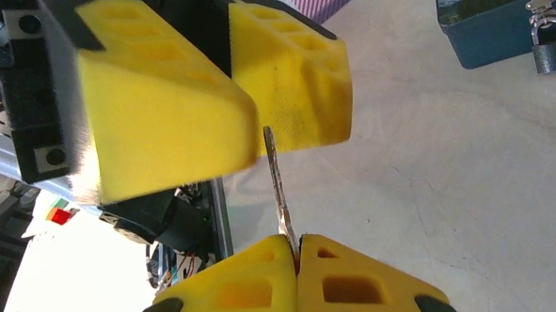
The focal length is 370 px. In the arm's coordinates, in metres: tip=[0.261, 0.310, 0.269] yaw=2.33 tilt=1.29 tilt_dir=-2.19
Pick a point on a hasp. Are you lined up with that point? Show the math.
Hasp: pixel (540, 7)
Where the gripper would land if lowered straight down: below the picture
Offset right in the picture: about 0.146 m
Offset up in the picture: about 0.266 m
Picture right, in the arm's axes = (cos(yaw), sin(yaw)) = (cos(2.33), sin(2.33)) = (-0.688, 0.725)
Picture up, in the arm's axes = (-sin(yaw), cos(yaw)) = (-0.725, -0.688)
Move = offset right * picture right + offset up * picture up = 0.146 * (-0.688, 0.725) + 0.266 * (-0.725, -0.688) = (-0.293, -0.077) m
Goal = tip + move = (0.261, 0.310) + (-0.293, -0.077) = (-0.032, 0.233) m
Length of the move = sqrt((-0.293)^2 + (-0.077)^2) = 0.303 m
Lined up (within 0.02 m)? 0.303 >= 0.02, so no
